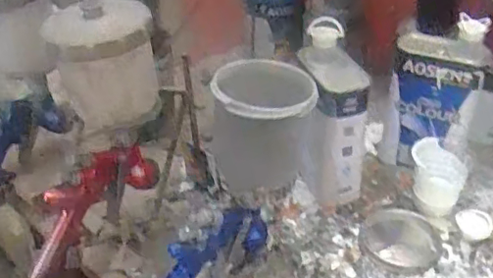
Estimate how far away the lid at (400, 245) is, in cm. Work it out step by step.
Opposite edges: (358, 241), (441, 241)
True span ≈ 10.1 cm
Span in pixels = 441 - 358 = 83 px
Focal length ≈ 570 px
Distance = focal length × true span / span in pixels = 570 × 10.1 / 83 = 69.4 cm
